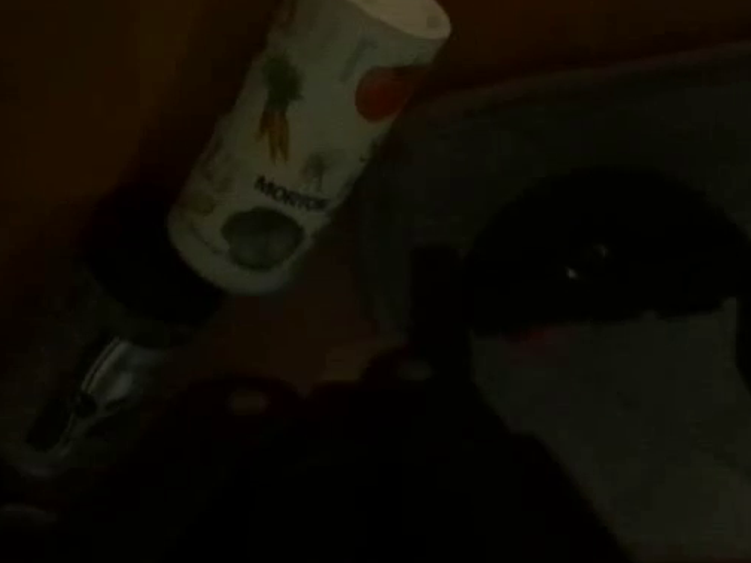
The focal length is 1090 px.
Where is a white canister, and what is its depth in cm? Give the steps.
Location: (359, 29)
Edges: (242, 90), (366, 161)
Size in the image = √((366 - 242)² + (161 - 90)²) = 143 px
Actual size ≈ 3.7 cm
Distance = focal length · actual size / size in the image = 1090 · 3.7 / 143 = 28.2 cm
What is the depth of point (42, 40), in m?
0.308
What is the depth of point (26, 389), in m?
0.321
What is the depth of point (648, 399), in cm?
35.4
